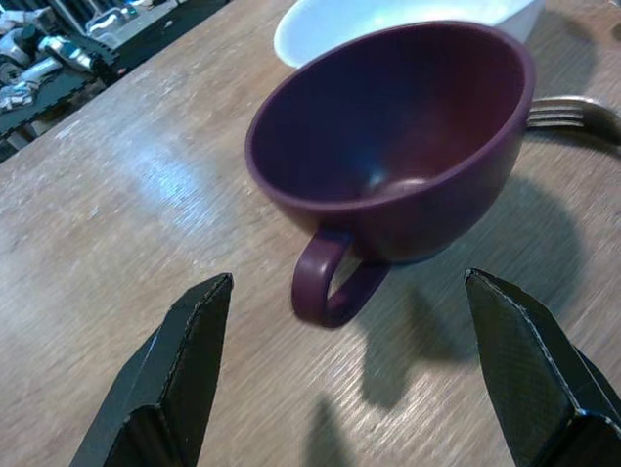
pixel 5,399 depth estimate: 20 cm
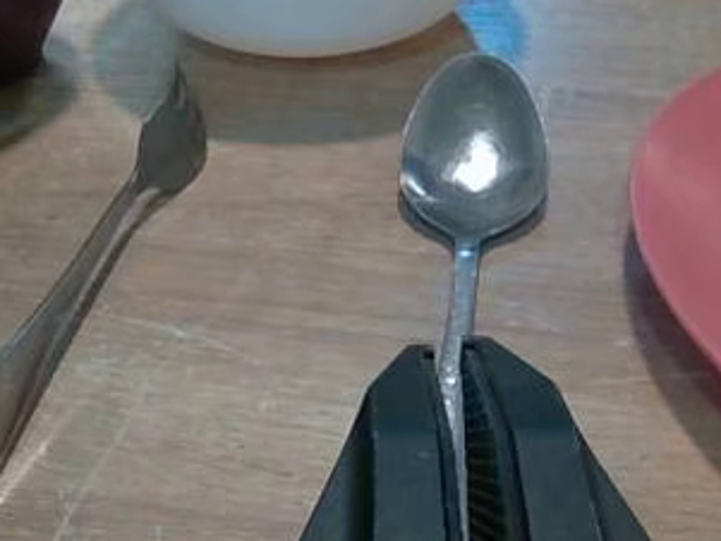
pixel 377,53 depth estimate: 33 cm
